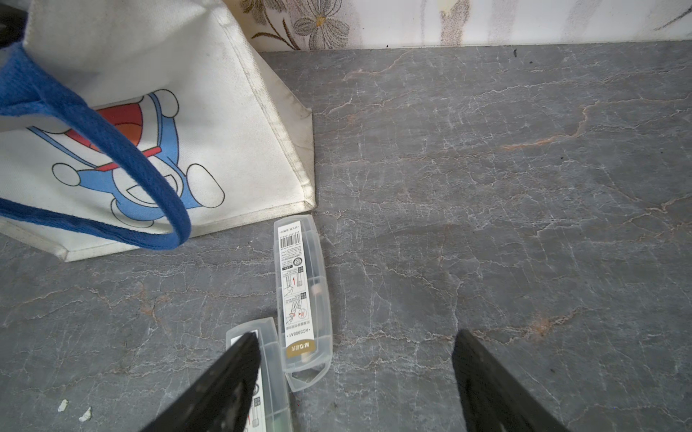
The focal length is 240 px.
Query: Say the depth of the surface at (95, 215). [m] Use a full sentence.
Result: From the lens, the surface at (95, 215) is about 0.259 m away.
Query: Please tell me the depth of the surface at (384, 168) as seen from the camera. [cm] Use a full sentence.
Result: Looking through the camera, the surface at (384, 168) is about 28.1 cm away.
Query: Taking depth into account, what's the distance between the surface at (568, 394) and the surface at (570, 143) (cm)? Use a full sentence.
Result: In the real scene, the surface at (568, 394) and the surface at (570, 143) are separated by 21.9 cm, point to point.
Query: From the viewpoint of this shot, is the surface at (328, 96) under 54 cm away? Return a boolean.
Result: true
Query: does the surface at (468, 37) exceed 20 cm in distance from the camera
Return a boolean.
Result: true
